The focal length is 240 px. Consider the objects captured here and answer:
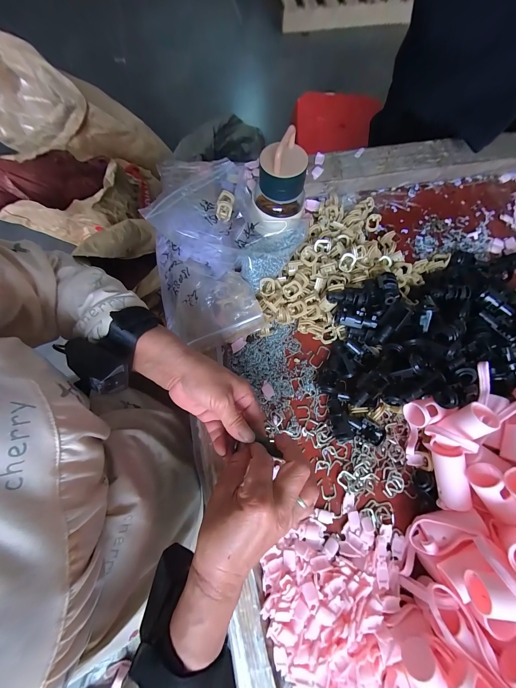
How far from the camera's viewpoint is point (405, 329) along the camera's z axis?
1.041 feet

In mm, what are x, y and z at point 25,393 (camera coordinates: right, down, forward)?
(-159, 34, 167)

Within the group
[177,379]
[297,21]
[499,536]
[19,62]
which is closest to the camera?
[177,379]

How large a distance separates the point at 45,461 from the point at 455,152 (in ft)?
2.231

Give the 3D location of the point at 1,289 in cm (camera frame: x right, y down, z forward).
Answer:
(-21.2, -4.5, 20.0)

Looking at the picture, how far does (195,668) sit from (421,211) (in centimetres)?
62.4

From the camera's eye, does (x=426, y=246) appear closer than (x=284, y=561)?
No

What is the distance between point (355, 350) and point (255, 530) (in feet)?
0.781

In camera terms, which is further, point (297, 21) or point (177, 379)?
point (297, 21)

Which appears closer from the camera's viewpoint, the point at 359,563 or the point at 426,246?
the point at 359,563

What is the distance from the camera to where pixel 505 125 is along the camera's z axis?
351 millimetres

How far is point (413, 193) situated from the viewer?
1.436 feet

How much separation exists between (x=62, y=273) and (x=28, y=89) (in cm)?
110.2

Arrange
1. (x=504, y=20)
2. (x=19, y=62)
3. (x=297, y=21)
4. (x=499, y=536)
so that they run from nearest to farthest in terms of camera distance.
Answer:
(x=499, y=536)
(x=504, y=20)
(x=19, y=62)
(x=297, y=21)

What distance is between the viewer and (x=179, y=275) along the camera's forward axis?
13.26 inches

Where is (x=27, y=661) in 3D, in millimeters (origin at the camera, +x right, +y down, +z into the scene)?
(-121, 168, 128)

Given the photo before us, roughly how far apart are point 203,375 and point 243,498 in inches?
4.28

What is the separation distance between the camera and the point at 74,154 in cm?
58.4

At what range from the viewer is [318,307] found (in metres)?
0.345

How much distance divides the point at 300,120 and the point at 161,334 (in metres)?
0.953

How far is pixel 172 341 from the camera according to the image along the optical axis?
0.244m

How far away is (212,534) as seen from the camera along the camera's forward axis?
0.613 feet

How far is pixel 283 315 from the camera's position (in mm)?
349
